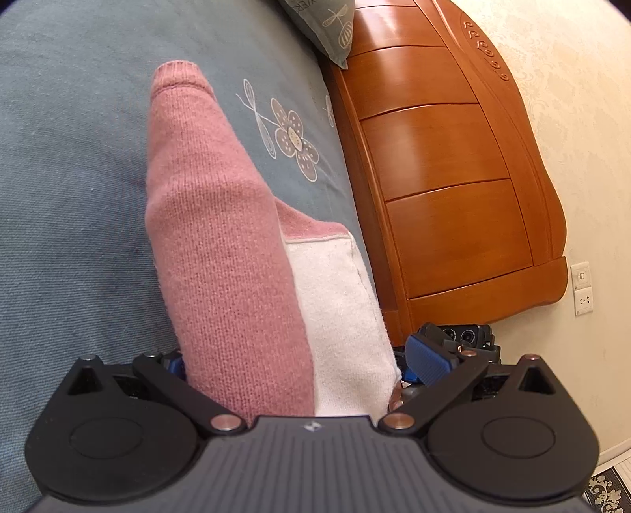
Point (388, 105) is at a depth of 0.701 m.
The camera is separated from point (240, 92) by 0.337 m.
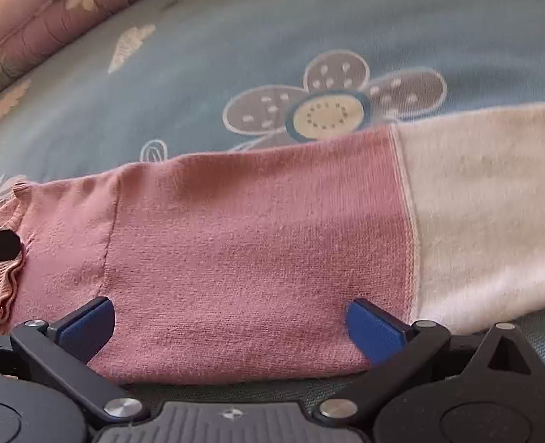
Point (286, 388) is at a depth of 0.144 m.
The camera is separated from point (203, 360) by 0.152 m.
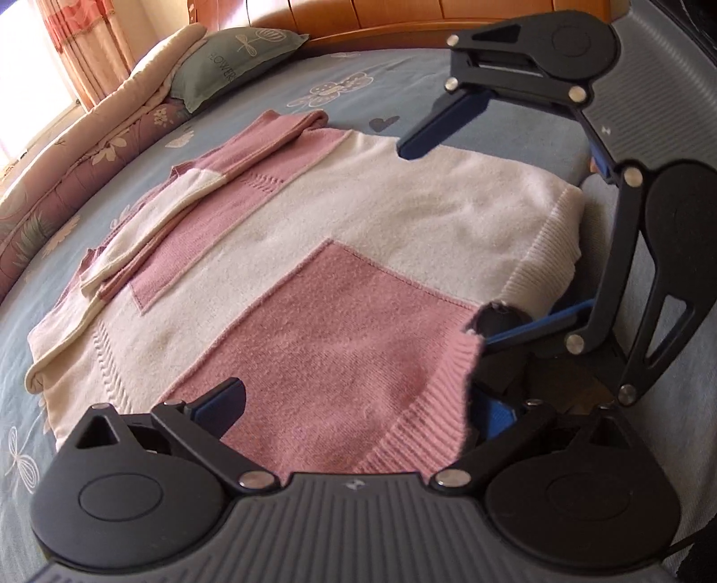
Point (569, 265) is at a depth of 0.172 m.
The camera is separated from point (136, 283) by 0.278 m.
